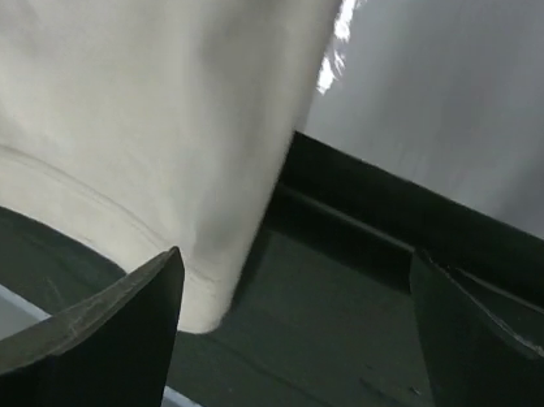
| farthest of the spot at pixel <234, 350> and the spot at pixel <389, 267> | The spot at pixel <234, 350> |
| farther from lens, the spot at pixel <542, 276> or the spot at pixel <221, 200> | The spot at pixel <221, 200> |
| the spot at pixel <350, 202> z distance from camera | 6 inches |
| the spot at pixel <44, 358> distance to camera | 3 inches |
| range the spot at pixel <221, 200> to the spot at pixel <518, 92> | 3 inches |
